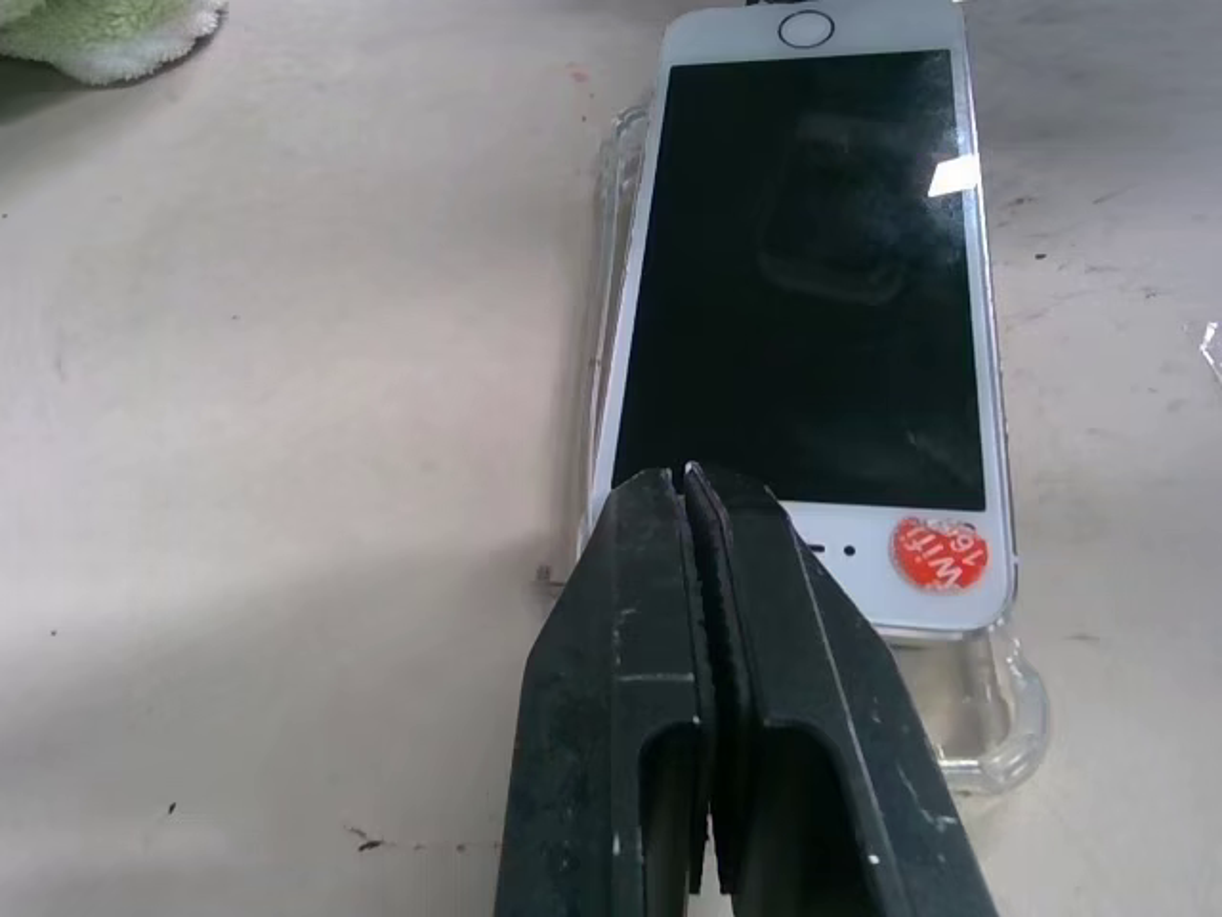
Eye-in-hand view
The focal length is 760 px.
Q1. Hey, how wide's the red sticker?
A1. 1.2 centimetres

